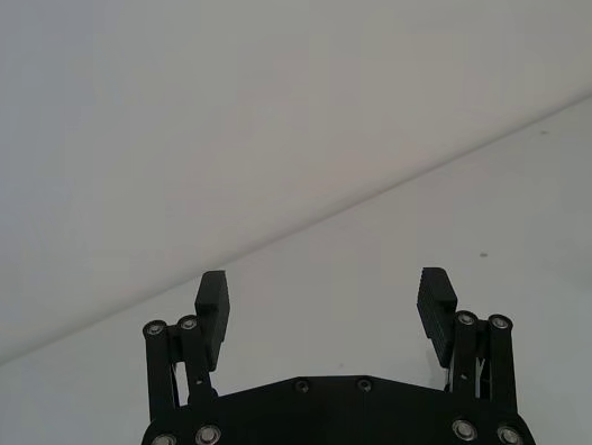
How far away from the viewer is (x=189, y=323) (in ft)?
0.499

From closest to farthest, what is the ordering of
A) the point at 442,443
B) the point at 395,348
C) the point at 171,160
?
the point at 442,443, the point at 395,348, the point at 171,160

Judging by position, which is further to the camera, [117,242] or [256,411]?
[117,242]

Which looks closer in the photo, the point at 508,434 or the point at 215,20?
the point at 508,434

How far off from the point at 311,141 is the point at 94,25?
0.213m

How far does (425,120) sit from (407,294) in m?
0.233

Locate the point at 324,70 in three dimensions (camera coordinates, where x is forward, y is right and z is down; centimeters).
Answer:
(42.3, 2.7, -14.5)

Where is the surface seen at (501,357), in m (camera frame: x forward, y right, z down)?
(0.136, 0.065, 0.043)

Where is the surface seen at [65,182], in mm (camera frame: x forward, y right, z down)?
(377, -194, -33)

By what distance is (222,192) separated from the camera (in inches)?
17.27

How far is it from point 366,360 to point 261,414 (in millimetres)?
214

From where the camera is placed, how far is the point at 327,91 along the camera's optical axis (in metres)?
0.435

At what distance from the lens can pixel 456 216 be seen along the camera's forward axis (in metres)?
0.440

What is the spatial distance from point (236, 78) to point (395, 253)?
0.214 meters

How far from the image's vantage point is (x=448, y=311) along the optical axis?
0.511 feet

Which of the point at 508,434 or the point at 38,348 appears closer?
the point at 508,434

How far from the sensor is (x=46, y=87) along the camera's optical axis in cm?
34.2

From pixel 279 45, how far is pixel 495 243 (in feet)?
0.855

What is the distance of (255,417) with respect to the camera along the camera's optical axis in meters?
0.108

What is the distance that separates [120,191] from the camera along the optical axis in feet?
1.306

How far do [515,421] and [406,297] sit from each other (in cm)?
25.4

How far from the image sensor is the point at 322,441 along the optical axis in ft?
0.332

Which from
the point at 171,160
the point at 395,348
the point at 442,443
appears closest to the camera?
the point at 442,443
